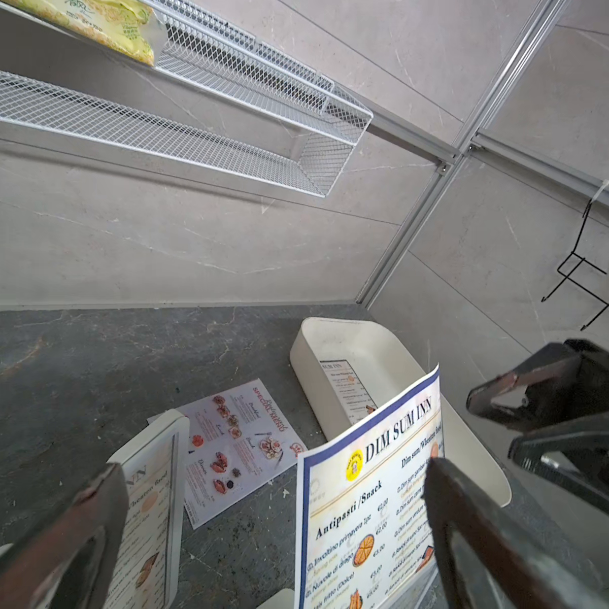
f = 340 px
fingers-to-DIM SUM INN sheet seen at (x=362, y=518) vertical offset, gripper frame	3.0 inches down
the DIM SUM INN sheet seen at (x=362, y=518) lateral offset from jaws	1.6 inches to the right
remaining stroke from the jaw tips to the DIM SUM INN sheet seen at (x=362, y=518)	1.4 inches
